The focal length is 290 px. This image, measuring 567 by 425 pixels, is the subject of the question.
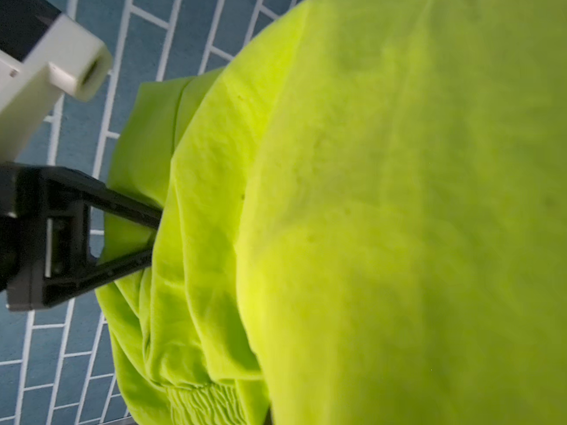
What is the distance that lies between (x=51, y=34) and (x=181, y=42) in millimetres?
196

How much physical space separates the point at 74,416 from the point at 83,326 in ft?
0.707

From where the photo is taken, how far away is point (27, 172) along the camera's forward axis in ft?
0.433

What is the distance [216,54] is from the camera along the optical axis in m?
0.348

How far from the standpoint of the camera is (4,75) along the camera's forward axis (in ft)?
0.484

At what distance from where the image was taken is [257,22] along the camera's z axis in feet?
1.139

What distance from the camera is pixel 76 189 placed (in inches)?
6.00

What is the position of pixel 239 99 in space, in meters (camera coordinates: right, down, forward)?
(-0.015, -0.039, 0.110)

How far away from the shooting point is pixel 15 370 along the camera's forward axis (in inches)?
18.03

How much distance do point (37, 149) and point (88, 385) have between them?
408mm

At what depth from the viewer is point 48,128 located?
323 mm

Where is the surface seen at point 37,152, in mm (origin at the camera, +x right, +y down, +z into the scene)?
(-258, -59, 329)

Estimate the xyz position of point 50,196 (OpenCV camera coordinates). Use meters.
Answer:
(-0.106, -0.007, 0.143)

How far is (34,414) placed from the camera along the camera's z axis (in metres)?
0.516

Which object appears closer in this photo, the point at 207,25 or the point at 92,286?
the point at 92,286

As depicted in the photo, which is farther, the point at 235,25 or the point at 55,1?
the point at 235,25

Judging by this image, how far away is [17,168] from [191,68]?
0.844 feet

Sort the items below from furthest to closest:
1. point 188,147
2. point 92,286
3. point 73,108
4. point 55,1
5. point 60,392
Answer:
point 60,392
point 73,108
point 55,1
point 92,286
point 188,147

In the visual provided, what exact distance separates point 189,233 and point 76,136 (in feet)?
0.972

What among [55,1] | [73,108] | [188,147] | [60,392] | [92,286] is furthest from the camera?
[60,392]

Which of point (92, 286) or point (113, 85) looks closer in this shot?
point (92, 286)

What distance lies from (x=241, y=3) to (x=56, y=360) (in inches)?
21.60

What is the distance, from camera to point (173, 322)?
154 millimetres
